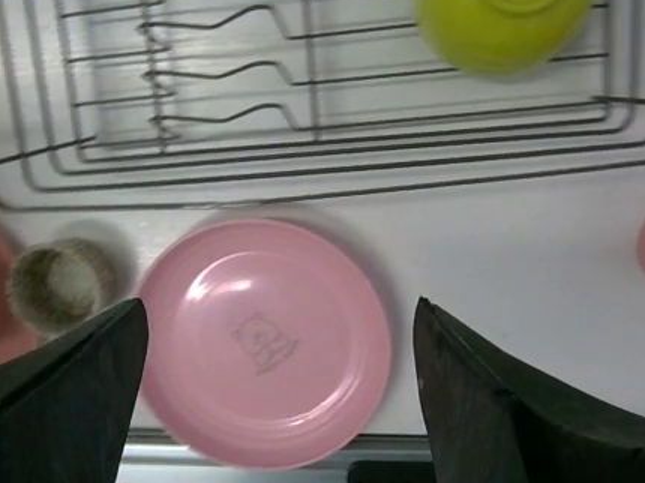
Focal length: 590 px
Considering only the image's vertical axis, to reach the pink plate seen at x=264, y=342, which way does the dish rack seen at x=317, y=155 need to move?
down

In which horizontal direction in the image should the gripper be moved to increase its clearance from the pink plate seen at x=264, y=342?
right

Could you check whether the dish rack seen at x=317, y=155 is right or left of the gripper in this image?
right

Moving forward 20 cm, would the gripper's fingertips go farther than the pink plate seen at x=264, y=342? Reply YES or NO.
YES

